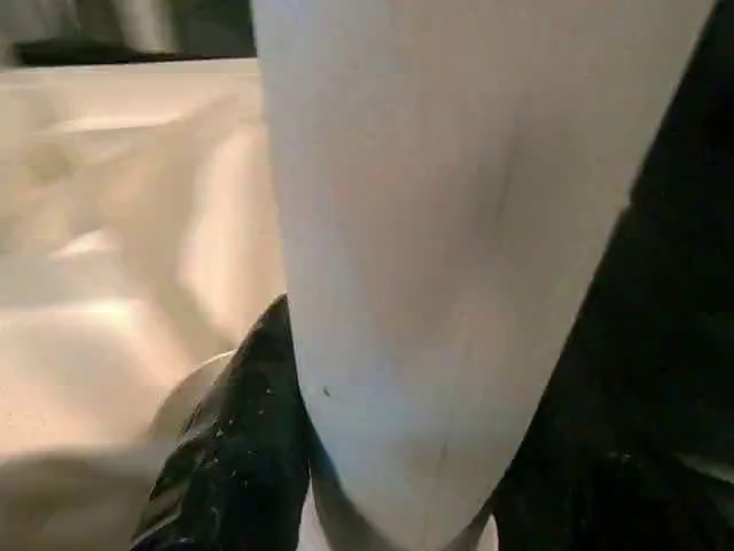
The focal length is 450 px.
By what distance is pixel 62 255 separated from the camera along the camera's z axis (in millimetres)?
244

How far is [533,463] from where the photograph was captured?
7.1cm

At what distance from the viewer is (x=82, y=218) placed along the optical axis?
26.7 centimetres

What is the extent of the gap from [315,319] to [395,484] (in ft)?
0.10

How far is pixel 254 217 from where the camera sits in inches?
10.68

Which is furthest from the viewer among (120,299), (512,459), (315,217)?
(120,299)

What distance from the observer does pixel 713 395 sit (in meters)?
0.19

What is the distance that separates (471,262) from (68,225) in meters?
0.28

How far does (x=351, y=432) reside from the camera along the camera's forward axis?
0.07m

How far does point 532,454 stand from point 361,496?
2.8cm

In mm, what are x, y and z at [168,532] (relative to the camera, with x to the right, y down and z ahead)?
(-22, 28, 51)

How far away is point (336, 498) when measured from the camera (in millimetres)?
79

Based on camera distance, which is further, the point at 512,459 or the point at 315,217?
the point at 512,459

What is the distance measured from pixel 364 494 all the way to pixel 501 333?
0.123 ft

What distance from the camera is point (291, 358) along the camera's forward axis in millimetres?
73

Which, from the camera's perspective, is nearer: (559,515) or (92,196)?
(559,515)

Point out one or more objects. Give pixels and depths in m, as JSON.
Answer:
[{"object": "tube", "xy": [459, 230], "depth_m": 0.049}]

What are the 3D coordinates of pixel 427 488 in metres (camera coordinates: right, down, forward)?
(0.010, 0.032, 0.072)
